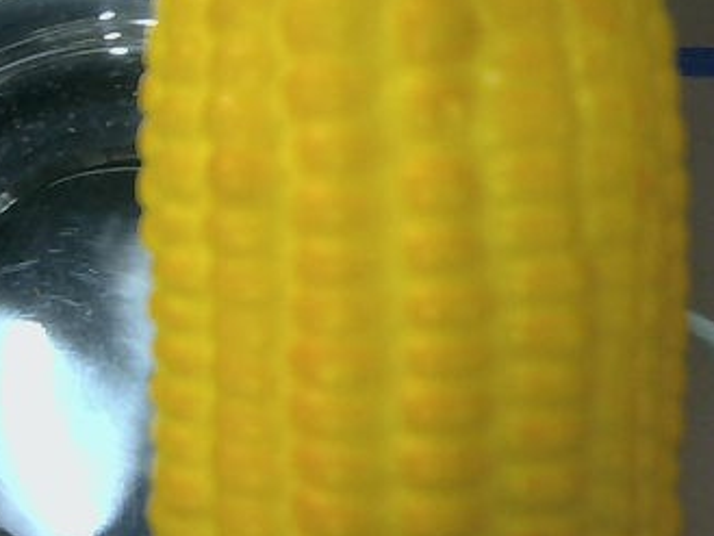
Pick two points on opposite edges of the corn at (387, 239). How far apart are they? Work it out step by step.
Real size ~ 5.6 cm
Opposite edges: (146, 239), (684, 239)
Apparent size = 684 - 146 = 538 px
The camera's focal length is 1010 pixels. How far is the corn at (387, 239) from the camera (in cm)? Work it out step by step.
Distance from the camera = focal length * real size / apparent size = 1010 * 5.6 / 538 = 10.5 cm
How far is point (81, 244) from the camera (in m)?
0.31
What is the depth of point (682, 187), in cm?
10.5
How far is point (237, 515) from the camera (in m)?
0.10
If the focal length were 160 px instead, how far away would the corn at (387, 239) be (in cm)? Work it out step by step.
Distance from the camera = focal length * real size / apparent size = 160 * 5.6 / 538 = 1.7 cm
